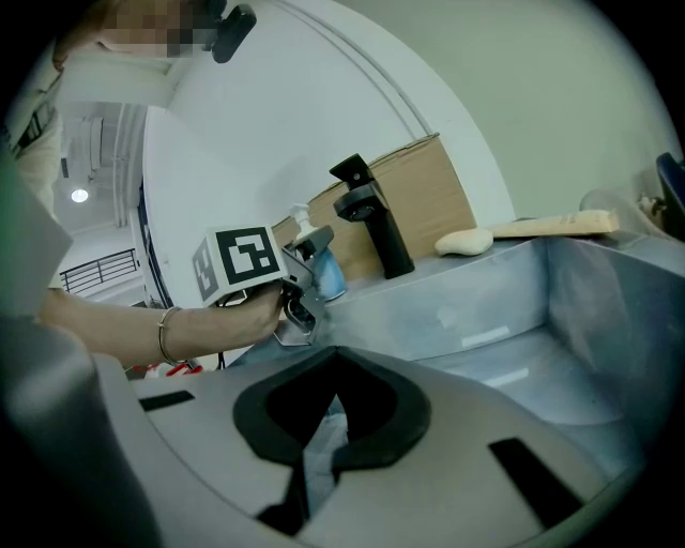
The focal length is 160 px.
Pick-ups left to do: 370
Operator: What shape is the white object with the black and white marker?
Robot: It is shaped like a cube.
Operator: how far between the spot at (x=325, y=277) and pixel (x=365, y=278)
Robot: 3 inches
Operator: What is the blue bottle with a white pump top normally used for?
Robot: It is normally used for dispensing a liquid such as soap or lotion.
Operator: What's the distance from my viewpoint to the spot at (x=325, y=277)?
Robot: 10 inches
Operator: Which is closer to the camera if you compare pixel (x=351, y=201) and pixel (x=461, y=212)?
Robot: pixel (x=351, y=201)
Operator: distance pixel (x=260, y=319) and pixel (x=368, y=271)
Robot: 9 inches
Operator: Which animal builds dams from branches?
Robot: The beaver.
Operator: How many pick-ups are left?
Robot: There are 370 pick-ups left to do.
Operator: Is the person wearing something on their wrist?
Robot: Yes, there is a thin bracelet on their wrist.
